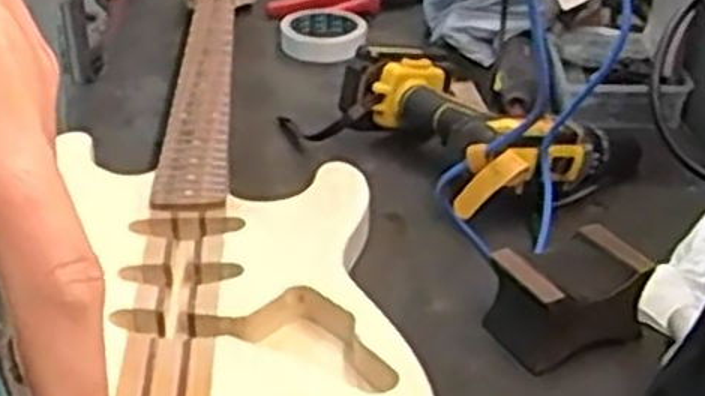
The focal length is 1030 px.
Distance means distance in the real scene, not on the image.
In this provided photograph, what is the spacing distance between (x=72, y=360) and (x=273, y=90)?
868mm

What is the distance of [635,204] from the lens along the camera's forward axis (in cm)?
85.9

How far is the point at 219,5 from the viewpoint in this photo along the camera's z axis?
1.165 metres

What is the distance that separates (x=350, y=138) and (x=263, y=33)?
0.275m

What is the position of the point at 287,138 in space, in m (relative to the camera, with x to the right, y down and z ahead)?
(-0.062, -0.056, 0.974)

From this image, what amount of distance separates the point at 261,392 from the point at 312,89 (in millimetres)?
498

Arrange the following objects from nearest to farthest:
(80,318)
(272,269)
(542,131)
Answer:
(80,318)
(272,269)
(542,131)

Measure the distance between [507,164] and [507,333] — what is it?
0.143 meters

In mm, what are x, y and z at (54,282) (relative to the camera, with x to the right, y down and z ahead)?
(-57, 16, 195)

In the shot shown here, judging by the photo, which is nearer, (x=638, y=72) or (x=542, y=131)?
(x=542, y=131)

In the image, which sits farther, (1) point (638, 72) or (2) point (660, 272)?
(1) point (638, 72)

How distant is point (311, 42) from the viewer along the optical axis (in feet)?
3.717

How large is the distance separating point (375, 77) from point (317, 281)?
0.847 ft

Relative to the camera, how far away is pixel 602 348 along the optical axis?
2.277ft

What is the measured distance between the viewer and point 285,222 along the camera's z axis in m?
0.769

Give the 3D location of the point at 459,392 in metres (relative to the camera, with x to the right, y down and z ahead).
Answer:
(0.069, 0.125, 0.666)

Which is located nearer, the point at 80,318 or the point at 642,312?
the point at 80,318

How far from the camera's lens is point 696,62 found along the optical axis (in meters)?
0.921

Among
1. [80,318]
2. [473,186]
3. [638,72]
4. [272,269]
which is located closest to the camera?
[80,318]

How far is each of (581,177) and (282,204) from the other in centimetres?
25.3

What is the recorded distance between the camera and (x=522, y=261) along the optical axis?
69.1 cm

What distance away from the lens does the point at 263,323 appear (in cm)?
67.7

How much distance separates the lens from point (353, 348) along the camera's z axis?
68.0 cm
